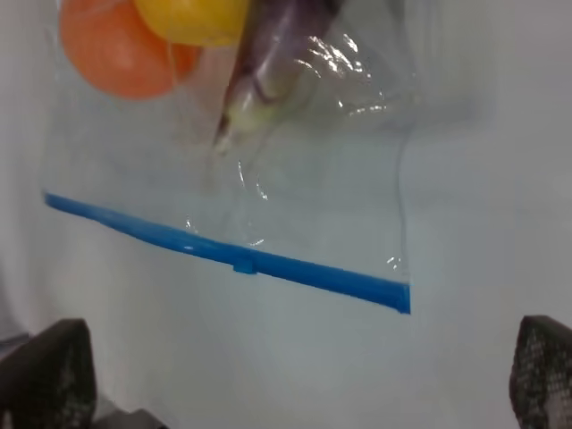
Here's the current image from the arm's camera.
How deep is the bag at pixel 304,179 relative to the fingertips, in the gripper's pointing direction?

~7.4 in

